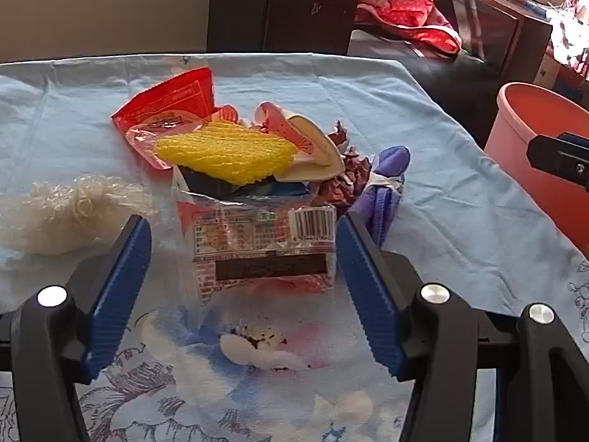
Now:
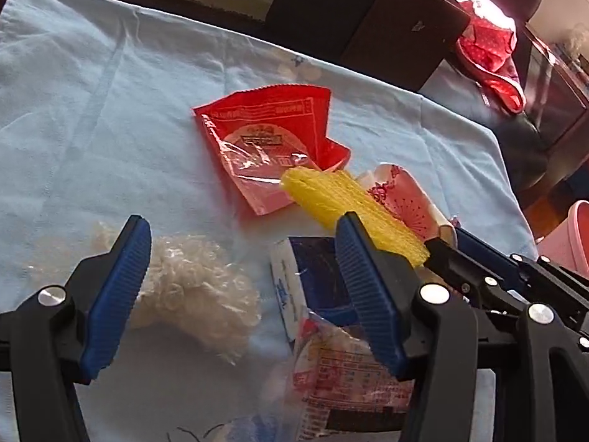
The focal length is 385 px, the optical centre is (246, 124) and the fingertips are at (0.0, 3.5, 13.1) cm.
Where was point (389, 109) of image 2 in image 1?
[280, 71]
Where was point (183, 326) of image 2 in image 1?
[98, 232]
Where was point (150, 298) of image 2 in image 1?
[68, 209]
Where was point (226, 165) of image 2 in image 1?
[131, 142]
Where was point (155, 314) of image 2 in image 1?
[77, 224]
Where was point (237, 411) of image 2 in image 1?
[161, 302]
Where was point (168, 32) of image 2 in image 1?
[79, 71]
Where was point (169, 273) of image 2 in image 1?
[78, 190]
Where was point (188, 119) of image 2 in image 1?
[103, 122]
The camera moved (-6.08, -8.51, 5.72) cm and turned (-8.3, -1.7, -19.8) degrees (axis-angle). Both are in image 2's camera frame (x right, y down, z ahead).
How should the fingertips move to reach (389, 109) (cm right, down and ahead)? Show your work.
Same point in image 1: (280, 71)
Lens distortion: small
Corrected for the turn = (280, 71) rotated by (8.3, 1.7, 19.8) degrees = (319, 31)
Shift in y = 31 - 109 = -78 px
Pixels from centre = 31 - 124 = -93 px
Depth = (focal length * move down - pixels from centre * move ahead) / shift = (385 * (-8.51) - (-93) * 5.72) / (-78) = (-3276.35 - (-531.96)) / (-78) = -2744.39 / (-78) = 35.2 cm
Right of the camera ≈ 13.8 cm
Down from the camera ≈ -1.4 cm
Offset = (right, down, depth) - fingertips = (13.8, -1.4, 35.2) - (0.0, 3.5, 13.1) = (13.8, -4.9, 22.1) cm
Between the fingers? no
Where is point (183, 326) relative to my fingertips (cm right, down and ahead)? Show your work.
Same point in image 1: (98, 232)
Lens distortion: too large to triangulate
Depth by eye ≈ 14.5 cm
Right of the camera ≈ -2.7 cm
Down from the camera ≈ 8.5 cm
Offset = (right, down, depth) - fingertips = (-2.7, 8.5, 14.5) - (0.0, 3.5, 13.1) = (-2.7, 5.0, 1.4) cm
Between the fingers? no
